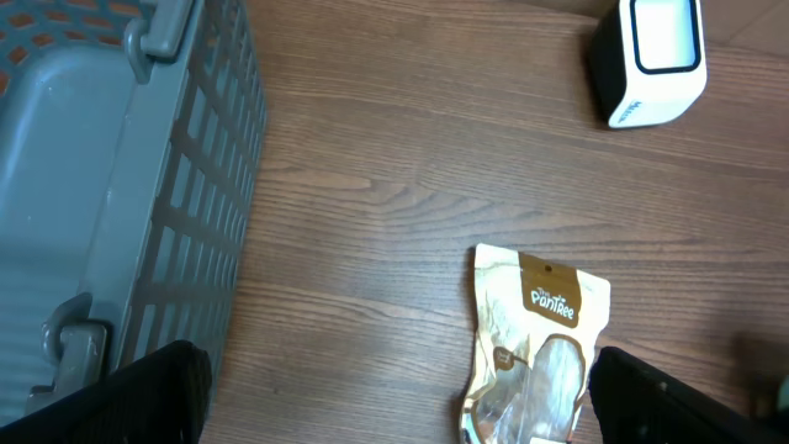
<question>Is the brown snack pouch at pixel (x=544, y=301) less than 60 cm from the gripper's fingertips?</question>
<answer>yep</answer>
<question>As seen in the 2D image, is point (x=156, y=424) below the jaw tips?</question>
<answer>yep</answer>
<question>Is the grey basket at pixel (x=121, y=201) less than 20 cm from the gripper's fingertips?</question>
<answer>yep</answer>
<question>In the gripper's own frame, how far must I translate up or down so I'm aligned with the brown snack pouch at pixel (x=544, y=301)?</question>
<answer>down 15.7 cm</answer>
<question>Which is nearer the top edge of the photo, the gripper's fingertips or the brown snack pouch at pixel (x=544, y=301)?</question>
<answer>the brown snack pouch at pixel (x=544, y=301)</answer>
